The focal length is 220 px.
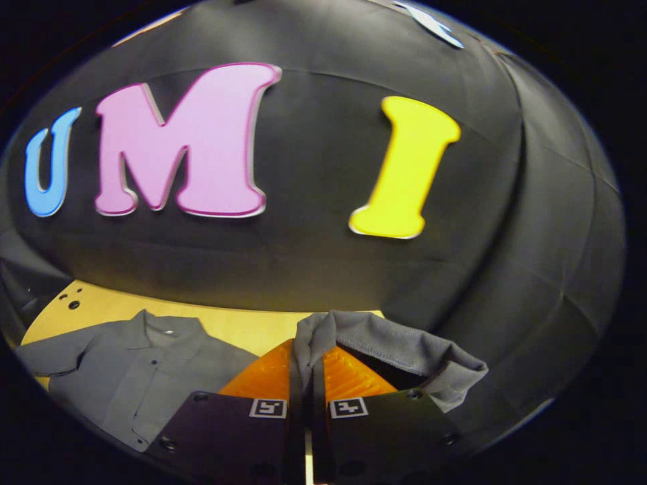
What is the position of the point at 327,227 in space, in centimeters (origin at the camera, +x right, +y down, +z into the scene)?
(0.8, -3.3, 41.7)

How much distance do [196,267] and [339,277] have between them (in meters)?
0.338

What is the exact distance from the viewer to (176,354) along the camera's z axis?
1.090 ft

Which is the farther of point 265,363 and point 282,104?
point 282,104

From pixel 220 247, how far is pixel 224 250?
0.013m

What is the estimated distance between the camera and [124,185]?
0.261 meters

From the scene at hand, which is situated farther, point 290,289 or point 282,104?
point 290,289

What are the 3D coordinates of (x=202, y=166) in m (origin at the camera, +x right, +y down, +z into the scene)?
(-0.193, -0.144, 0.291)

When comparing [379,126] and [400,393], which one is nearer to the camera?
[400,393]

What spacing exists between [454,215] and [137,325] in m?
0.860

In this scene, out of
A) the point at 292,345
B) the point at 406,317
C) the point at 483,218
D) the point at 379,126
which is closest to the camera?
the point at 292,345

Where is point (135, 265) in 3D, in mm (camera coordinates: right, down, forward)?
(-472, 64, 389)

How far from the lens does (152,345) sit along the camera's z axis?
32.8cm

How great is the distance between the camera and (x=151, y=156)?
251 millimetres

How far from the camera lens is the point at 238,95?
239 millimetres

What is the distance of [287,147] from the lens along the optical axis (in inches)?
12.25

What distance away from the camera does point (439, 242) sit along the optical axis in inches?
19.69

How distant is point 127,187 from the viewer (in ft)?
0.870

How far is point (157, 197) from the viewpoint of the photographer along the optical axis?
0.297 m

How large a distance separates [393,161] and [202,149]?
32.8cm

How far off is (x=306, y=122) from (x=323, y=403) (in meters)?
0.371

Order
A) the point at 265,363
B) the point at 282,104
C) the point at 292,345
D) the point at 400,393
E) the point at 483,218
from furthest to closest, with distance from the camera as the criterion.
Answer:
the point at 483,218 → the point at 282,104 → the point at 292,345 → the point at 265,363 → the point at 400,393

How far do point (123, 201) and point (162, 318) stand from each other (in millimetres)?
354
